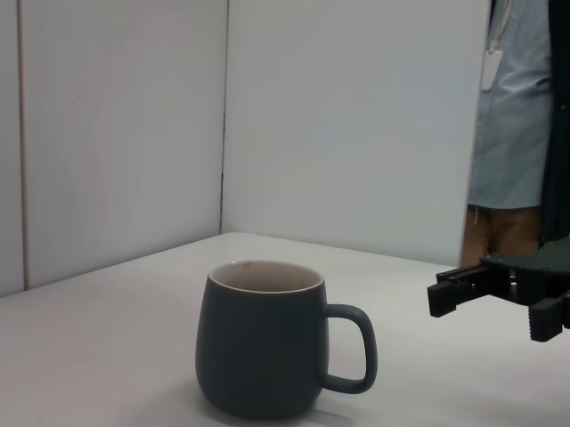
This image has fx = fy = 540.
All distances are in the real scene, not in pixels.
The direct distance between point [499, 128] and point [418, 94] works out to 0.344m.
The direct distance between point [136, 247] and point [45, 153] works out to 0.197m.
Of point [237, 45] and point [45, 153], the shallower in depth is point [45, 153].
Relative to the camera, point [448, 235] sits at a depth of 0.771m.
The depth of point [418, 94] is 0.753m.
